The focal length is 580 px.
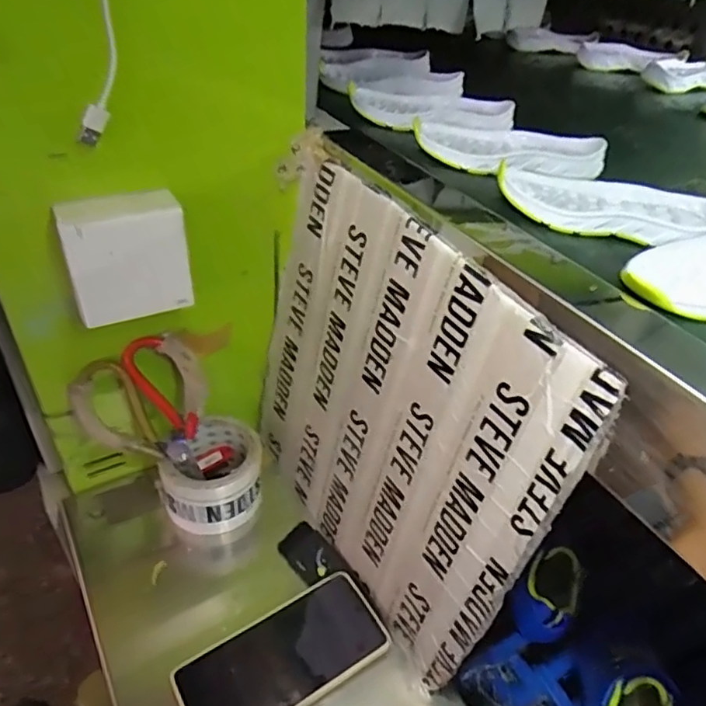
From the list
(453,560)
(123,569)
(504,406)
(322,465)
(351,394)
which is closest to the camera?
(504,406)

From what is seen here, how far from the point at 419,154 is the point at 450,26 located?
5.50 inches

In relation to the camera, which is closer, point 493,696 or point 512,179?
point 512,179

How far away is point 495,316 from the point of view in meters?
0.35

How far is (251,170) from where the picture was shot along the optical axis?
1.753ft

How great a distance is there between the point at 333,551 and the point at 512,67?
30.01 inches

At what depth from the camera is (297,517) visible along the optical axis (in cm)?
60.9

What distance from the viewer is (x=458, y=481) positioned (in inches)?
15.85

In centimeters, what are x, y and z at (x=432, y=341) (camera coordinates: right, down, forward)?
(5.6, -0.8, 40.7)

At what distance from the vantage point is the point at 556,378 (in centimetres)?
32.1

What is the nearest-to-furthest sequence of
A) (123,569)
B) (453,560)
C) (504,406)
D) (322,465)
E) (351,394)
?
(504,406)
(453,560)
(351,394)
(322,465)
(123,569)

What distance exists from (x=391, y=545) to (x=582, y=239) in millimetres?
290

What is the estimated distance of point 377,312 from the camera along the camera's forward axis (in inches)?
17.90

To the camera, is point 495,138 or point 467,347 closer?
point 467,347

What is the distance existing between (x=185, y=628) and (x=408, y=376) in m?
0.53

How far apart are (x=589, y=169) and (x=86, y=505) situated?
587 millimetres

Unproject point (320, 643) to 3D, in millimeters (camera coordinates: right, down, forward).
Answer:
(-27, 245, 485)

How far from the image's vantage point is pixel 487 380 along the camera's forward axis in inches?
14.38

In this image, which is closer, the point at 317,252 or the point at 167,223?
the point at 167,223

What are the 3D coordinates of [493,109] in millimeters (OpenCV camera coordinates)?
(139, -239, 572)

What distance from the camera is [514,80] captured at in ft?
2.83

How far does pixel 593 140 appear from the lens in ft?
1.59

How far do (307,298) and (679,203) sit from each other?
0.31 m
